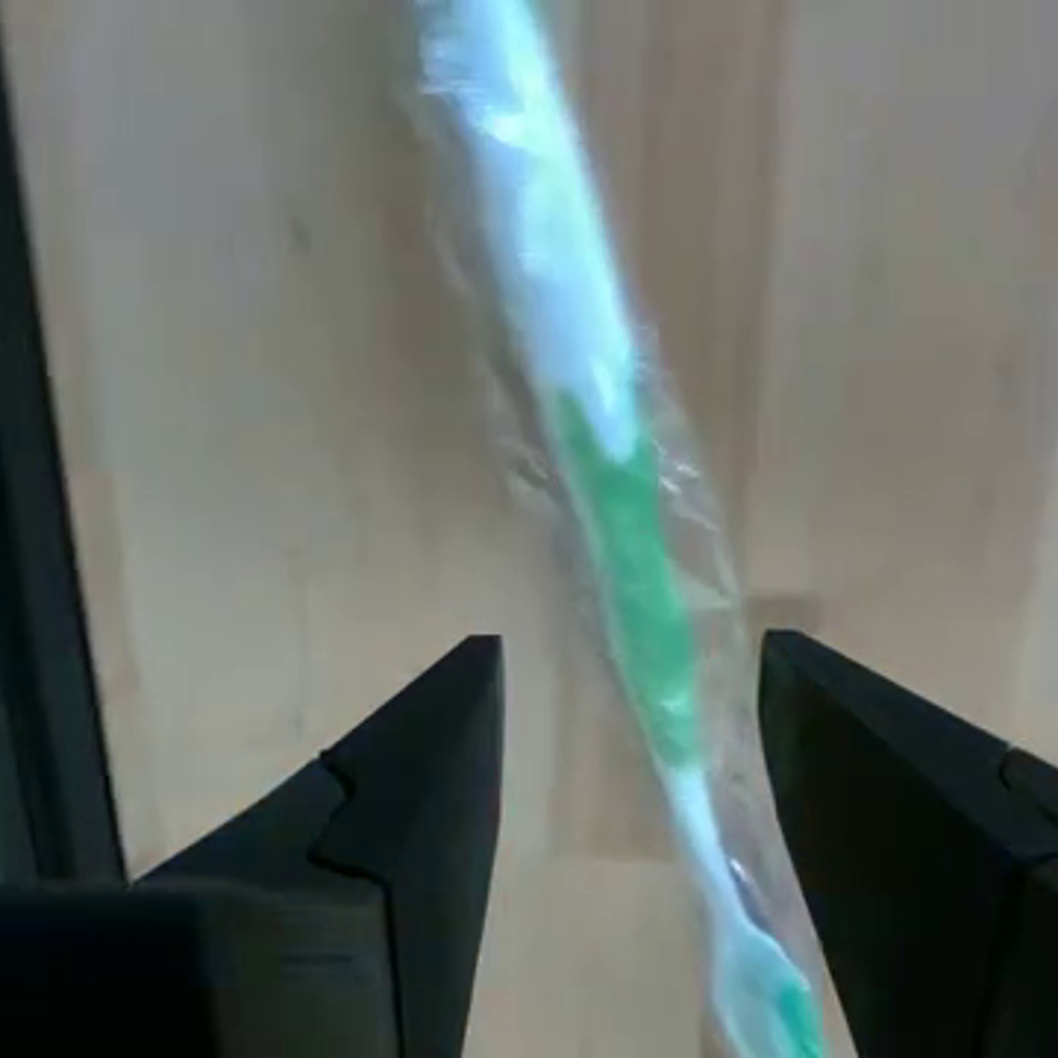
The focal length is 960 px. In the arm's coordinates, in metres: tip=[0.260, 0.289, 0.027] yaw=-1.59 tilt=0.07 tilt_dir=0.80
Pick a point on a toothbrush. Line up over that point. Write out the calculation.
Toothbrush: pixel (489, 60)
Spot straight below the gripper: (643, 590)
Offset right in the picture ≈ -0.021 m
Offset up in the picture ≈ 0.070 m
Picture right, in the arm's axes = (cos(yaw), sin(yaw)) = (cos(-1.59), sin(-1.59)) = (-0.019, -1.000)
Picture up, in the arm's axes = (-sin(yaw), cos(yaw)) = (1.000, -0.019)
Move = offset right · picture right + offset up · picture up = -0.021 · (-0.019, -1.000) + 0.070 · (1.000, -0.019) = (0.070, 0.020) m
Goal = tip + move = (0.260, 0.289) + (0.070, 0.020) = (0.330, 0.309) m
Distance to move = √(0.070² + 0.020²) = 0.073 m
Already lined up (within 0.02 m)? 0.073 ≥ 0.02, so no
